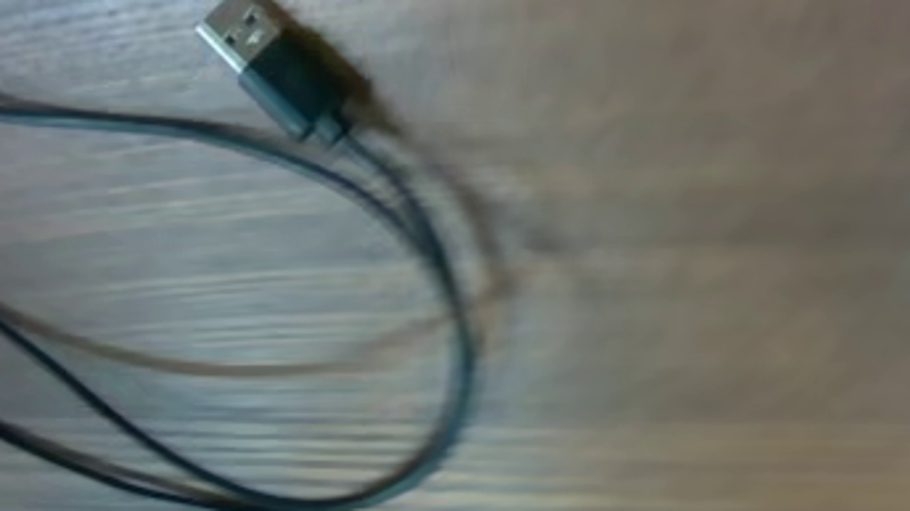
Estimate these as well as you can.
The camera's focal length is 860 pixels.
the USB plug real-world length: 0.036m.
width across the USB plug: 0.017m.
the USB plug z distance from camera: 0.174m.
